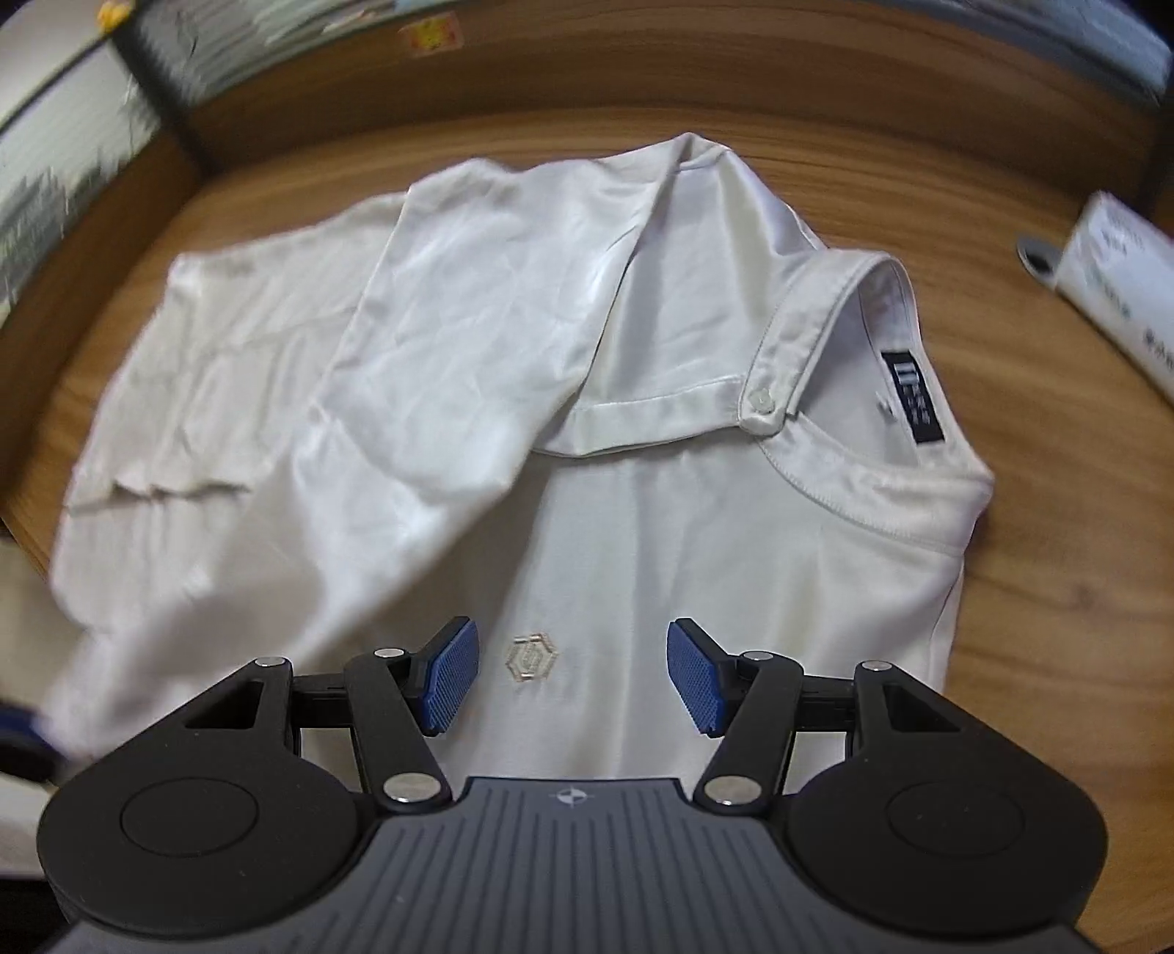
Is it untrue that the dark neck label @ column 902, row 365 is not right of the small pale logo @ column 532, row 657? yes
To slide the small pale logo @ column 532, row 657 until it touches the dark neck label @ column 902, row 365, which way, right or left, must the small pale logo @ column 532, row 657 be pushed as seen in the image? right
